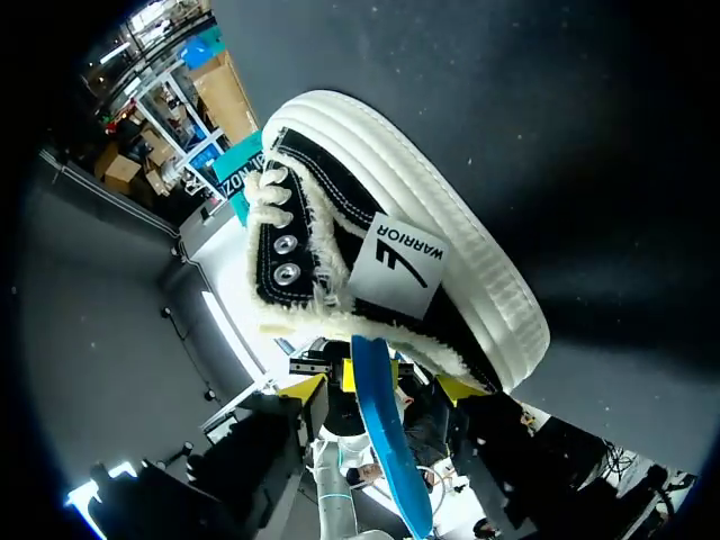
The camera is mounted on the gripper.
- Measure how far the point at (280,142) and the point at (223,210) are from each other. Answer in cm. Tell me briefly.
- distance from the point at (280,142) to the point at (223,210) is roughly 346.7 centimeters
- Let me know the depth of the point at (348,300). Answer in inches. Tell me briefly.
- The estimated depth of the point at (348,300) from the camera is 4.1 inches.
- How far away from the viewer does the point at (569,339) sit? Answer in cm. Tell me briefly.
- The point at (569,339) has a depth from the camera of 8.6 centimeters.
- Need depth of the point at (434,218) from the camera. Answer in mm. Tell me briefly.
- The depth of the point at (434,218) is 102 millimeters.
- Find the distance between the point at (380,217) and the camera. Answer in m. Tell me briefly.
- The depth of the point at (380,217) is 0.101 meters.
